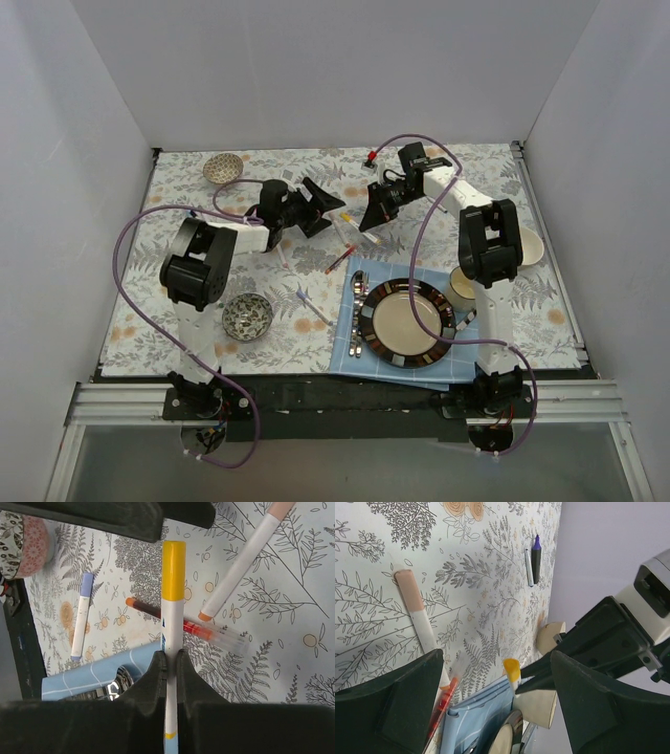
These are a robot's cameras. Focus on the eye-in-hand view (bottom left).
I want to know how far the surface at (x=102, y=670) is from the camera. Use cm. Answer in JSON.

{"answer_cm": 30.3}

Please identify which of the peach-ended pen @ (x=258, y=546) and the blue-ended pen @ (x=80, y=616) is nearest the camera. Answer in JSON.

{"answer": "peach-ended pen"}

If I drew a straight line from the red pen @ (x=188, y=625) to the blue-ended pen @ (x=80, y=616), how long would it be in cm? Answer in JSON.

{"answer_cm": 17.8}

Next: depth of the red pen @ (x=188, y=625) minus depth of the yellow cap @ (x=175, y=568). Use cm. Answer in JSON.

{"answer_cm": 9.1}

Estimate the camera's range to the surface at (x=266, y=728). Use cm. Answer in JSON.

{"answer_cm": 3.2}

